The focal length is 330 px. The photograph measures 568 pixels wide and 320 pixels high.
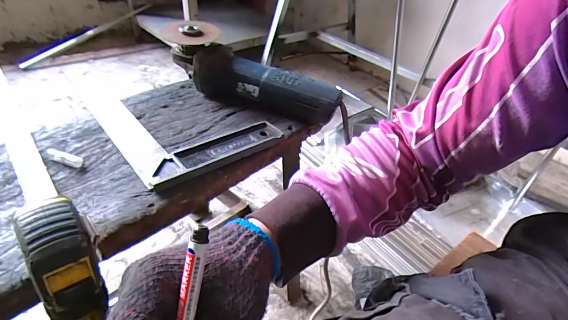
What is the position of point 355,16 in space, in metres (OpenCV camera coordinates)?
(0.310, -0.627, 1.441)

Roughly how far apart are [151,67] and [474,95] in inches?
60.31

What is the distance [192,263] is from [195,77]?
386 mm

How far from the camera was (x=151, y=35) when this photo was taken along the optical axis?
1714mm

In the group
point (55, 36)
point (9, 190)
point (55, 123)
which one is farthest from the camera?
point (55, 36)

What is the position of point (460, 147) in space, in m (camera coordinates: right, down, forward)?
(0.154, -0.011, 0.288)

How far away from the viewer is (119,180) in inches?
14.66

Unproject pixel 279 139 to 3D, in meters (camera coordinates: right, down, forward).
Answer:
(-0.006, -0.027, 0.449)

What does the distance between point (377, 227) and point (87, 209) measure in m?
0.293

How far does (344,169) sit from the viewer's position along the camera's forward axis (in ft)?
1.018

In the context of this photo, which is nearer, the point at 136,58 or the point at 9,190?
the point at 9,190

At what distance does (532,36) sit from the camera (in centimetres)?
21.6

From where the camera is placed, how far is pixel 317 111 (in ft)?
1.541

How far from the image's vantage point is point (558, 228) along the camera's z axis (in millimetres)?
311

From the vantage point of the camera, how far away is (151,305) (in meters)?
0.181

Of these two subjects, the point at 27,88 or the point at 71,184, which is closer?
the point at 71,184

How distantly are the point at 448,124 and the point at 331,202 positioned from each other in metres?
0.124

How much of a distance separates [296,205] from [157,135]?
0.257 meters

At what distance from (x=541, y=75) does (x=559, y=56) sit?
2.0 centimetres

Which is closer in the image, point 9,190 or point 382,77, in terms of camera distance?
point 9,190

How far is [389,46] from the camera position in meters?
1.570

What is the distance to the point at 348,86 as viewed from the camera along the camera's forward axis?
148.7 centimetres

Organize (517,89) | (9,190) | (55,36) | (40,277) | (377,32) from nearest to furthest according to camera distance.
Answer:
(40,277) < (517,89) < (9,190) < (377,32) < (55,36)
